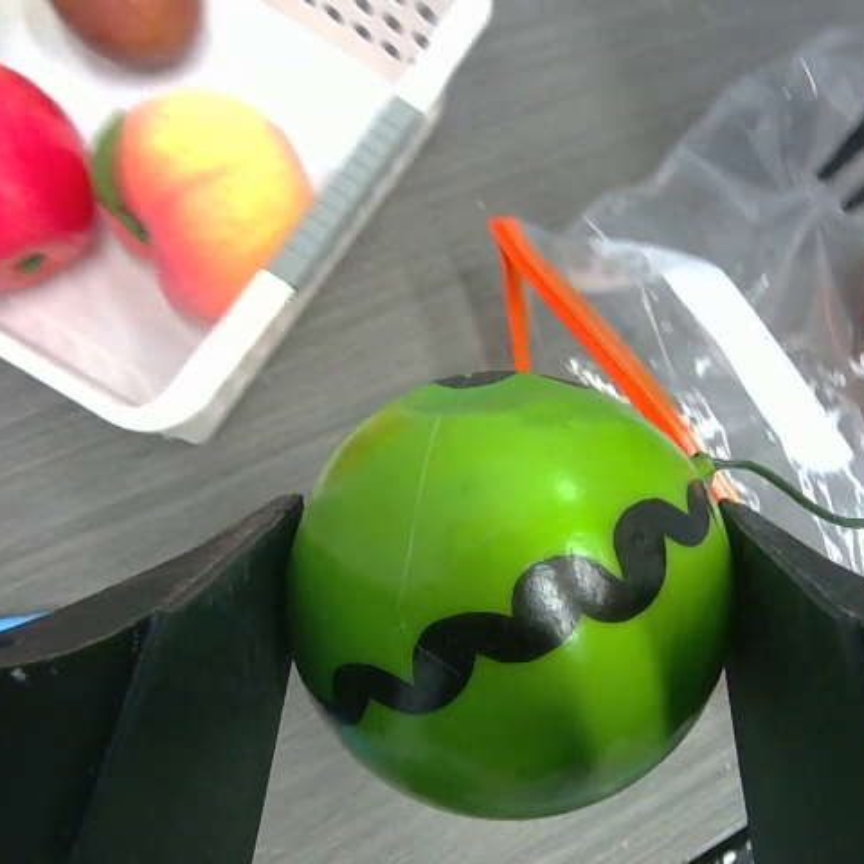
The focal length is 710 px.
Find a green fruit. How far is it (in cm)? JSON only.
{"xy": [508, 589], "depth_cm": 9.8}
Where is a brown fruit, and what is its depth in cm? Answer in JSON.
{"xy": [144, 35], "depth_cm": 28.0}
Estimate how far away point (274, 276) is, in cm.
22.4
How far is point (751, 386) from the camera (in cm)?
24.2
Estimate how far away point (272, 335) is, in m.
0.285
